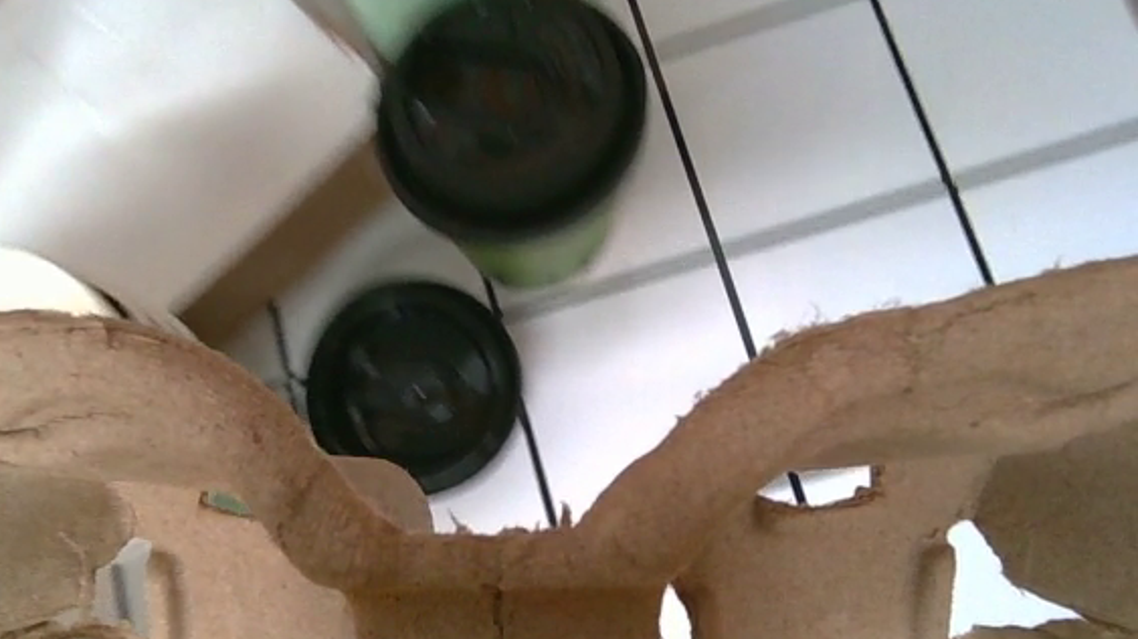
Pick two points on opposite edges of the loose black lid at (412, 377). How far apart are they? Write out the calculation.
Actual span ~ 8.8 cm
Edge pixels: (320, 337), (516, 423)
Apparent span = sqrt((516 - 320)**2 + (423 - 337)**2) = 214 px
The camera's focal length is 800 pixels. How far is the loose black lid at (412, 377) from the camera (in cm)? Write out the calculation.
Depth = focal length * actual span / apparent span = 800 * 8.8 / 214 = 32.9 cm
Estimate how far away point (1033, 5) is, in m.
0.343
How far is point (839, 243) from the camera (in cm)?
33.9
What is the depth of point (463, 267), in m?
0.361
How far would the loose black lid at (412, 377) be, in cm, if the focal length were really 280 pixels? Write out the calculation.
Depth = focal length * actual span / apparent span = 280 * 8.8 / 214 = 11.5 cm
